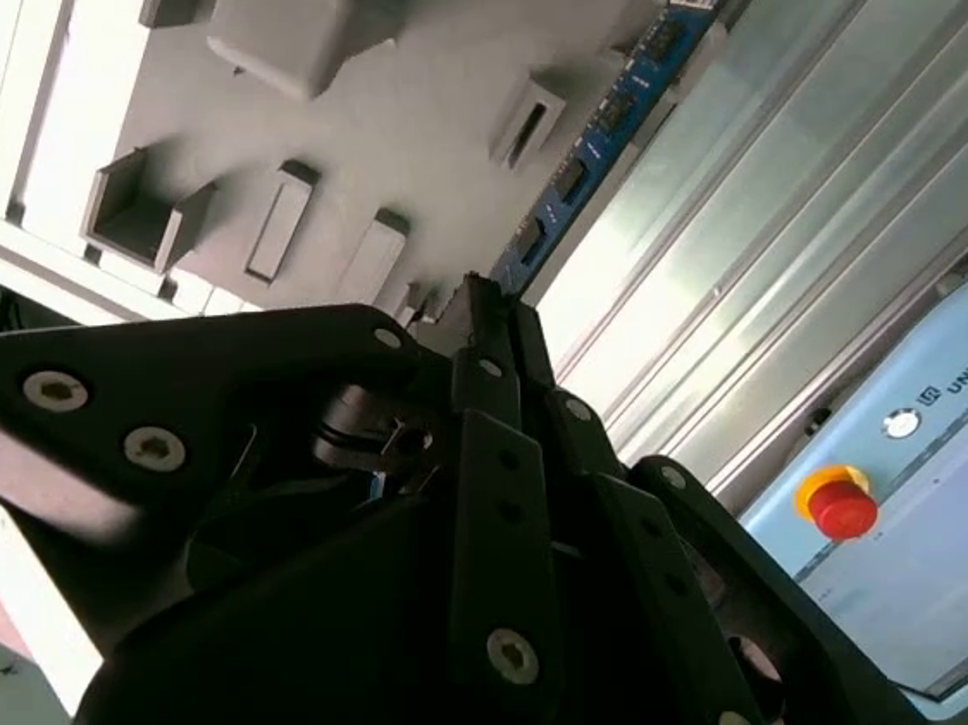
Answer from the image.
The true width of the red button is 30 mm.
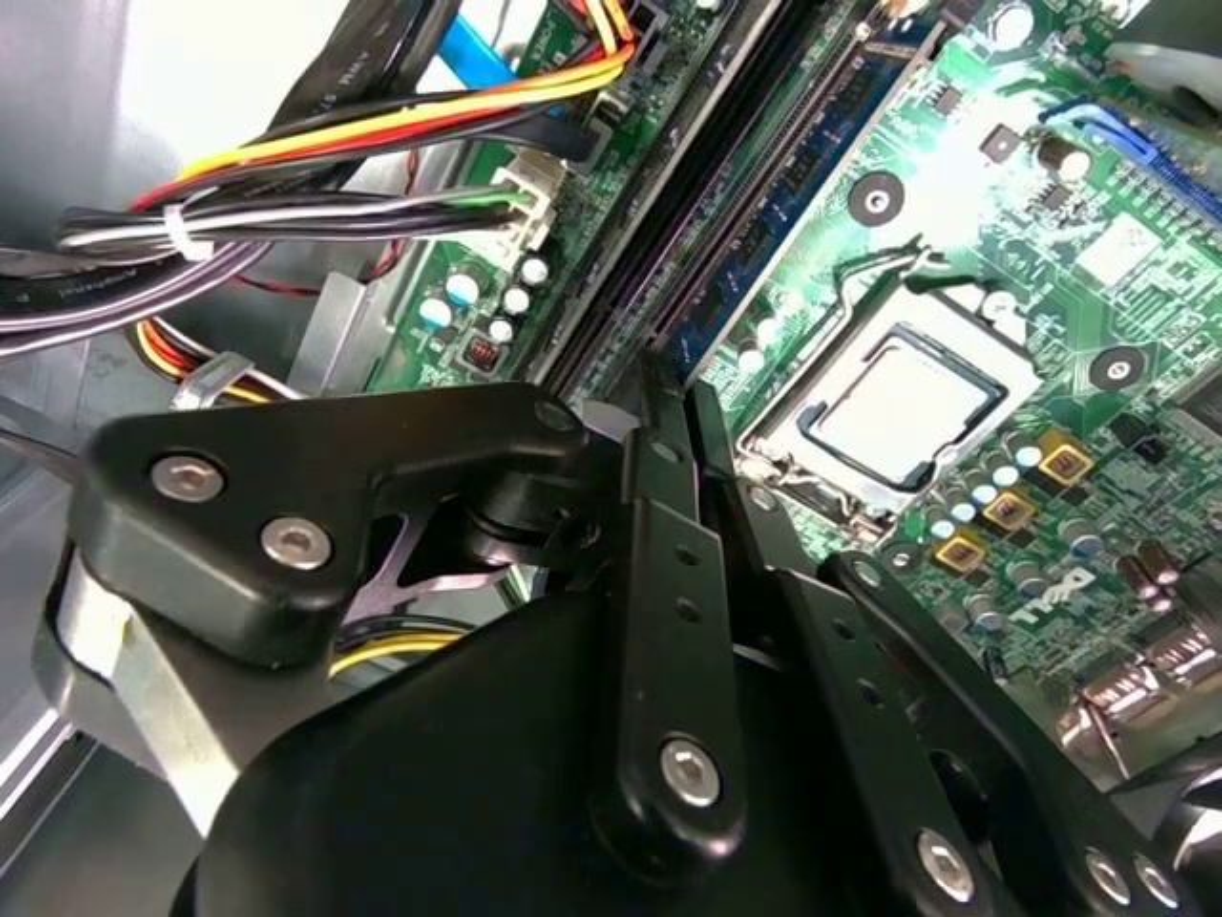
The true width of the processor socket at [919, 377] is 57 mm.
